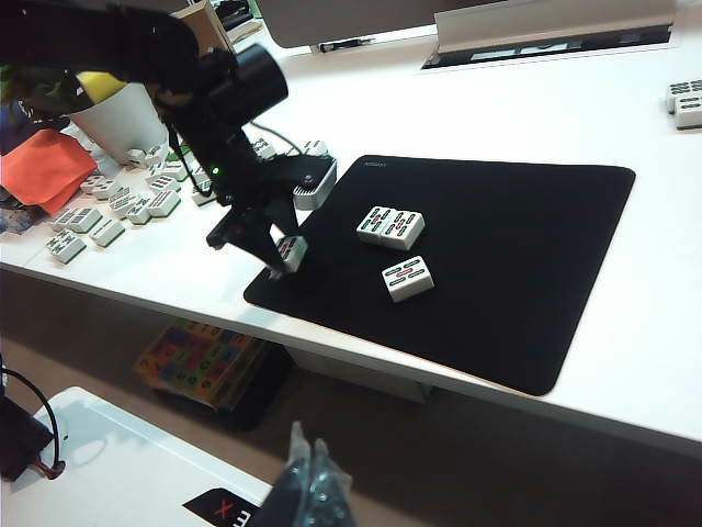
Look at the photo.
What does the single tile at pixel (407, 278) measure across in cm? 4.3
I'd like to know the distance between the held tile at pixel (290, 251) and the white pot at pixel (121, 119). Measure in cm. 62.2
